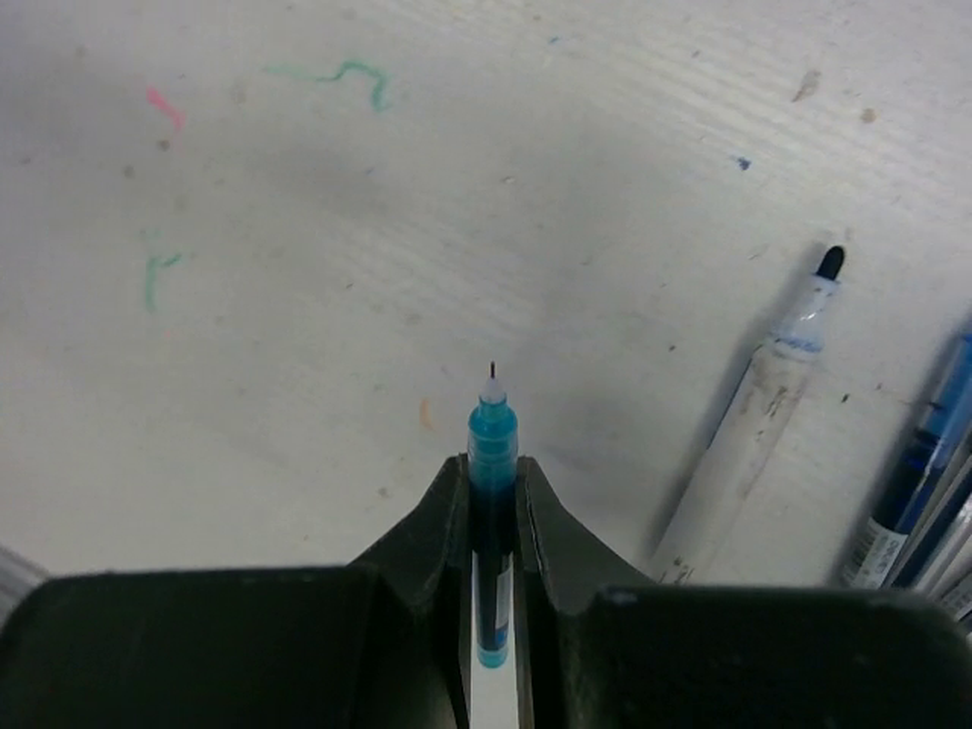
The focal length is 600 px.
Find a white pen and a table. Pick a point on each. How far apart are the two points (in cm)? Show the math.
White pen: pixel (752, 448), depth ≈ 15.8 cm
Table: pixel (304, 228), depth ≈ 17.0 cm
Difference in the image plane ≈ 13.7 cm
Depth difference = 17.0 - 15.8 = 1.2 cm
Total distance = √(difference in the image plane² + depth difference²) = √(13.7² + 1.2²) = 13.8 cm
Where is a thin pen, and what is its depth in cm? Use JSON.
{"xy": [491, 433], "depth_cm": 10.8}
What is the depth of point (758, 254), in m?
0.147
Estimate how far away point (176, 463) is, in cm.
20.9
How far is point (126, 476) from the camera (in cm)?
21.6
